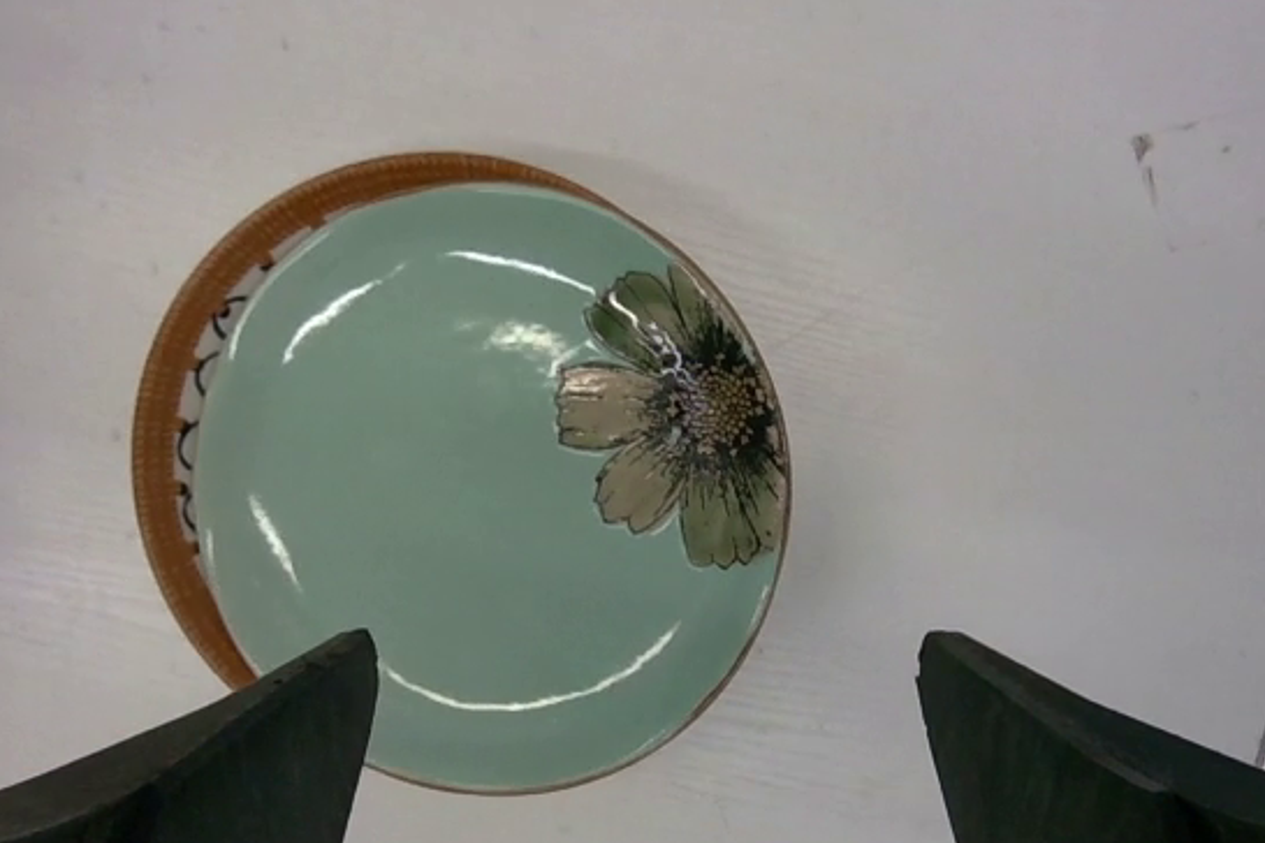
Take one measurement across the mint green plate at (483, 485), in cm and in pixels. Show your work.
Physical span ≈ 20.9 cm
Edge pixels: (171, 303), (756, 634)
Apparent span = √((756 − 171)² + (634 − 303)²) = 672 px
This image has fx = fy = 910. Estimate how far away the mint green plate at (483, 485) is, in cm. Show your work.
Distance = focal length × physical span ÷ apparent span = 910 × 20.9 ÷ 672 = 28.3 cm
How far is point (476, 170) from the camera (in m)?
0.284
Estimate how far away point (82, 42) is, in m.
0.318
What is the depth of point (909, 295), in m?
0.329
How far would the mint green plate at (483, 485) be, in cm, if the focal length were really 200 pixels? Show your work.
Distance = focal length × physical span ÷ apparent span = 200 × 20.9 ÷ 672 = 6.2 cm
